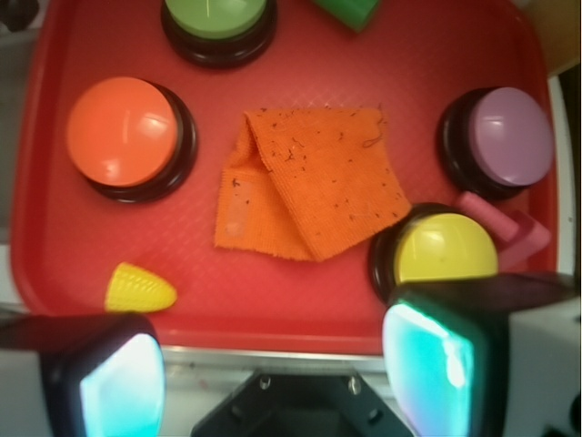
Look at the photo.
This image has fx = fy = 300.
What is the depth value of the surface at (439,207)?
211 millimeters

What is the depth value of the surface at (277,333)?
211 millimeters

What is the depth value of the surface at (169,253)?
216 millimeters

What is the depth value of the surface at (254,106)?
224 millimeters

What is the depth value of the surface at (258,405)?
198 millimeters

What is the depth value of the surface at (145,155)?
190 millimeters

